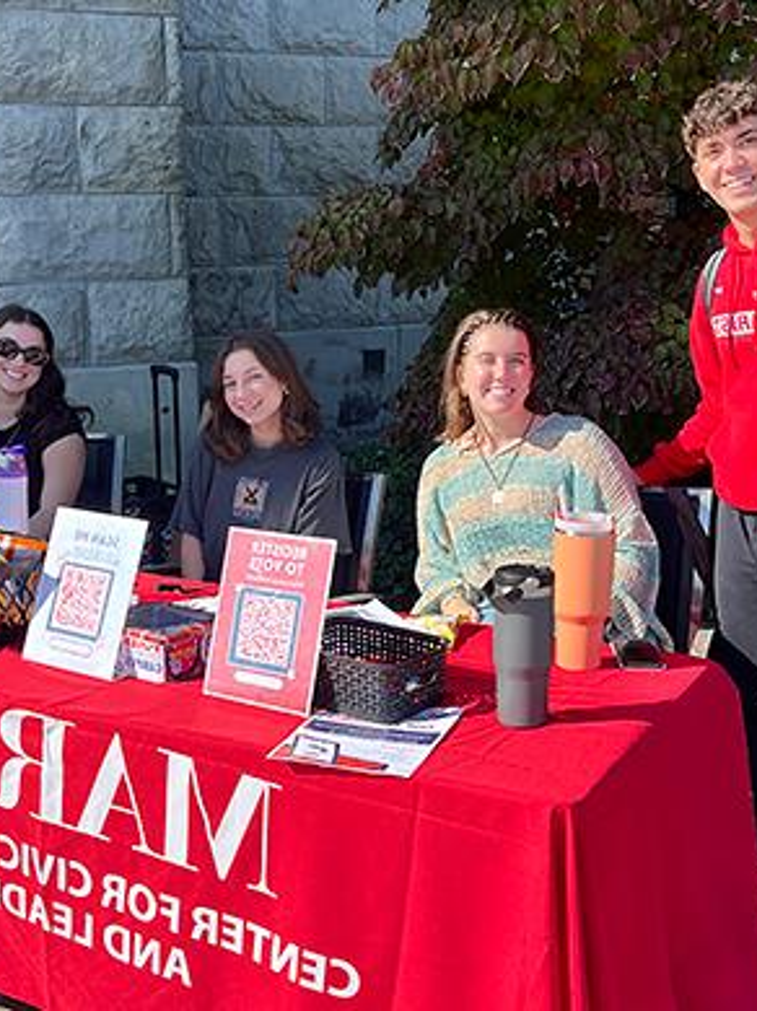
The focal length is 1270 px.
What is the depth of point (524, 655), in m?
1.877
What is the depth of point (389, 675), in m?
1.998
